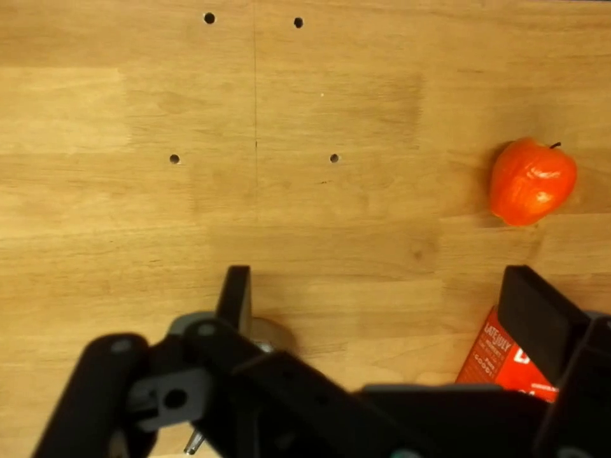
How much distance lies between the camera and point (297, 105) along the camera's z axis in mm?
453

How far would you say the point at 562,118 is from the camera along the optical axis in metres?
0.496

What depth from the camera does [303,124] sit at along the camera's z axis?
0.461 meters

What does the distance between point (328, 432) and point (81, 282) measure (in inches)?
18.71

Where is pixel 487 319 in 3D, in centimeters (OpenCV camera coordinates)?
(22.1, 10.9, 57.2)

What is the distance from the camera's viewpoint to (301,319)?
1.767 feet

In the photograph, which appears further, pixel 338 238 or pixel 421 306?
pixel 421 306

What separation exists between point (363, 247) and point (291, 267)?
0.273 ft

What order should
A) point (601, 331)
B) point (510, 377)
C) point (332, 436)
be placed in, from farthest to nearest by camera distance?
1. point (510, 377)
2. point (601, 331)
3. point (332, 436)

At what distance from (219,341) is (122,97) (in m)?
0.383

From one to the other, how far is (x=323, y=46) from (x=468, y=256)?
0.283m

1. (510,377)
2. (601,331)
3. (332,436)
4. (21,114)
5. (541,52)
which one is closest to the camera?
(332,436)

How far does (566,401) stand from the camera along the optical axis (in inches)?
3.34

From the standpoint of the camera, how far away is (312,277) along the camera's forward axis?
0.522 meters

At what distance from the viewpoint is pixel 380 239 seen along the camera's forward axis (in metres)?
0.517

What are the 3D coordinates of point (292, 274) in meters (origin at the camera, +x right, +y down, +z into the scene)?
(-0.015, 0.051, 0.517)

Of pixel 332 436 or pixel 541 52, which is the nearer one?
pixel 332 436

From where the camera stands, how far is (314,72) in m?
0.444

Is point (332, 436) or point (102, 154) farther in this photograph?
point (102, 154)

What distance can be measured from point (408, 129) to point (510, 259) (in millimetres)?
204

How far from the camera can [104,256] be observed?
479 millimetres

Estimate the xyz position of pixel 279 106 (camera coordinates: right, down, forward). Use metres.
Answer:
(-0.025, -0.118, 0.451)

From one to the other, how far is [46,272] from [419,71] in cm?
42.7
